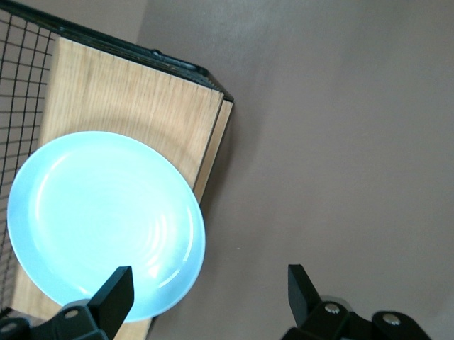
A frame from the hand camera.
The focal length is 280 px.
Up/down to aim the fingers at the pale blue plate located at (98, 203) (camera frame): up
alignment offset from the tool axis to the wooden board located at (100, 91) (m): left by 0.10, up by 0.12
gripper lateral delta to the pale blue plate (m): left by 0.11
